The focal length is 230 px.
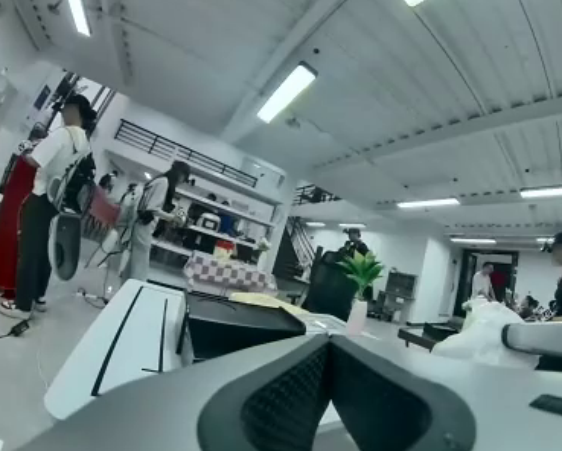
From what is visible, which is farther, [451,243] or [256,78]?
[451,243]

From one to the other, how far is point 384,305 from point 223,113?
5.333 m

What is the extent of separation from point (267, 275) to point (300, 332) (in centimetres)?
195.1

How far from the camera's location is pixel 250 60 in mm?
2269

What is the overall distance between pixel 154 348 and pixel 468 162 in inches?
148.59

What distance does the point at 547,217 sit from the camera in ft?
8.791

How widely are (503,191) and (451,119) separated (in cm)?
209.9

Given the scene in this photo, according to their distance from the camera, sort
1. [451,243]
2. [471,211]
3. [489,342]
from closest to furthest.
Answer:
1. [489,342]
2. [471,211]
3. [451,243]

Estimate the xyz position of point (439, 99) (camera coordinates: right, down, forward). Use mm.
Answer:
(1586, -1328, 1820)

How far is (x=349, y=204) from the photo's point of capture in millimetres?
4933

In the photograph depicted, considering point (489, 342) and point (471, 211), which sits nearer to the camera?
point (489, 342)

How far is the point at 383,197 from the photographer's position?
15.040 ft

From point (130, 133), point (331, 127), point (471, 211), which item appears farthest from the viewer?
point (130, 133)

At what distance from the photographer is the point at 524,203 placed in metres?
2.583

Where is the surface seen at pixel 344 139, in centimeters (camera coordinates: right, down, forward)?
(94.5, -133.0, 328.5)

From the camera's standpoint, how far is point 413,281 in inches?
175.96

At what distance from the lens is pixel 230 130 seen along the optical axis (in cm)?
396.5

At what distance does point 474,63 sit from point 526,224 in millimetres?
4591

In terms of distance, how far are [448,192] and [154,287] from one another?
4672mm

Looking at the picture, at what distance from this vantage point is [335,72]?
2.069 metres

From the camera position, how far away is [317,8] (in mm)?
1287

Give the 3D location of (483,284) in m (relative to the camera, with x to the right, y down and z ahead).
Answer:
(3.840, 1.221, 3.316)

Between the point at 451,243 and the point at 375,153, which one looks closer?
the point at 375,153
